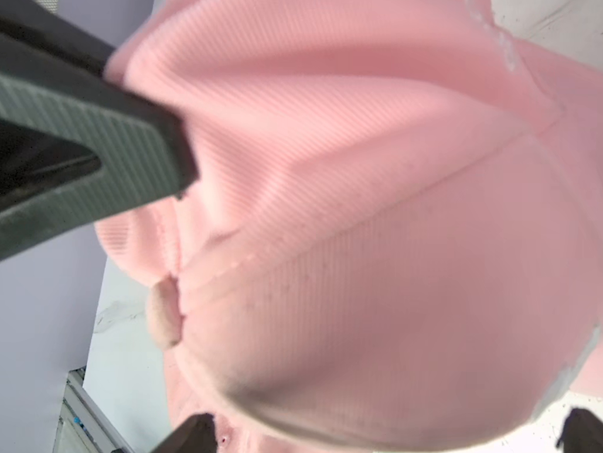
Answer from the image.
**Tell me the distance between the camera and point (304, 182).**
Approximately 82 millimeters.

**Find the distance between point (23, 198) and the camera.**
Approximately 96 millimeters.

**Which one is less deep in the scene, point (178, 58) or point (87, 332)?**
Point (178, 58).

**Which is at less depth: point (306, 51) or point (13, 432)?**
Point (306, 51).

